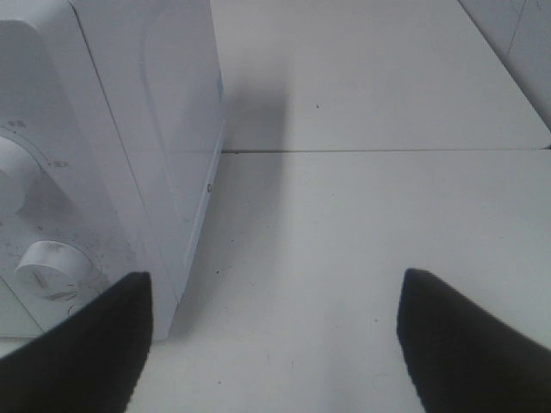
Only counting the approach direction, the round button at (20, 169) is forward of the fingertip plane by 3.6 inches.
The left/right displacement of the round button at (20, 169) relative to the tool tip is 4.6 inches to the left.
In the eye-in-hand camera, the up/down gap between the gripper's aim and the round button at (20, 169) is 0.4 inches up.
